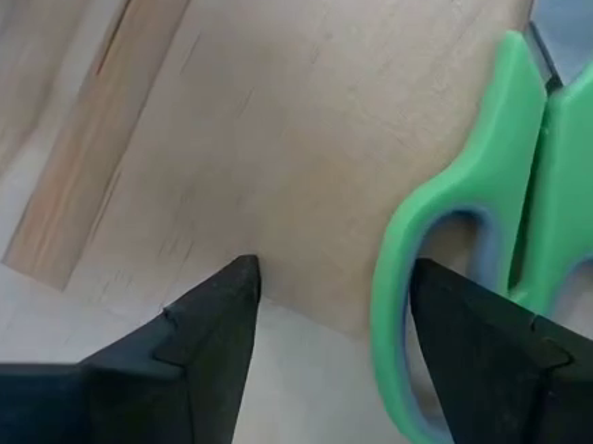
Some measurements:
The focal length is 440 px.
The scissors lies roughly 6.0 centimetres from the fingertips.
